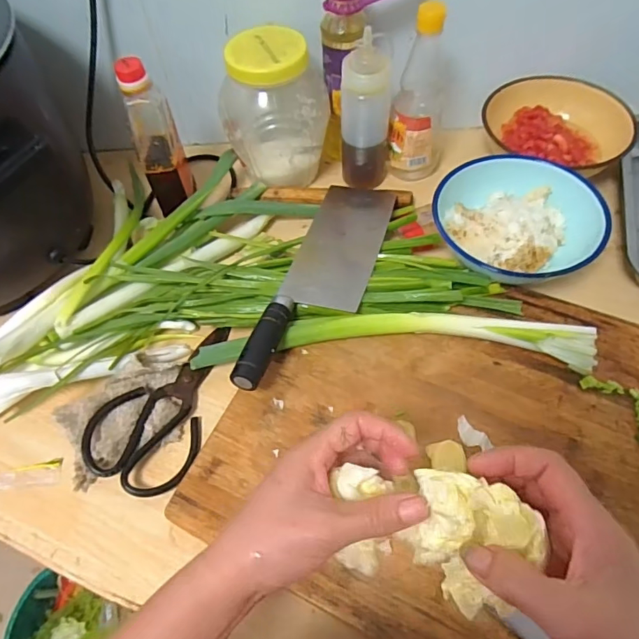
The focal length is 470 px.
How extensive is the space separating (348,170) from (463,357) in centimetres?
29.2

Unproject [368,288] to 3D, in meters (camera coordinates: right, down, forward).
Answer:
(0.050, -0.032, 0.487)

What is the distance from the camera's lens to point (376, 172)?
2.006 feet

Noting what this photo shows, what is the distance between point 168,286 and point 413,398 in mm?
288

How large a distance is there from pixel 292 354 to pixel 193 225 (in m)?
0.21

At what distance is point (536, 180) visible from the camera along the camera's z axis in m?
0.54

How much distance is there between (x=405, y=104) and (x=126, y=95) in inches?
12.32

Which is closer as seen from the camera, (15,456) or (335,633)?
(335,633)

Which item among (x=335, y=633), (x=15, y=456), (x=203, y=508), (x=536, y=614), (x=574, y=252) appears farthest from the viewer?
(x=574, y=252)

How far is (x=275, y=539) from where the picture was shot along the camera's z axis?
0.26 m

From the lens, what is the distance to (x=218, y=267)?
51.9 centimetres

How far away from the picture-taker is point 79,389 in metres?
0.49

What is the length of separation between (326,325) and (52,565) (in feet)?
1.05

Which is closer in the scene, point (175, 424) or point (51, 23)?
point (175, 424)

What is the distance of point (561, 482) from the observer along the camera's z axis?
0.24 m

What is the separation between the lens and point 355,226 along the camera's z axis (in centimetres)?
54.1

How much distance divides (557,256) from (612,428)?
0.629 ft

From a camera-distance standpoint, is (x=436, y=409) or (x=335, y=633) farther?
(x=436, y=409)

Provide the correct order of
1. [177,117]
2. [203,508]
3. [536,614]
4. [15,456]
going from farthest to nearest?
[177,117] → [15,456] → [203,508] → [536,614]

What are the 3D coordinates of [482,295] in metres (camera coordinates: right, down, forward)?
(0.171, -0.025, 0.499)

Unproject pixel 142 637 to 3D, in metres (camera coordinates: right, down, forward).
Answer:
(-0.093, 0.168, 0.249)

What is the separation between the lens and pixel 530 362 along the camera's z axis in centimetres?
46.3

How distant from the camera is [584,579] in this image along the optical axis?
0.708 feet
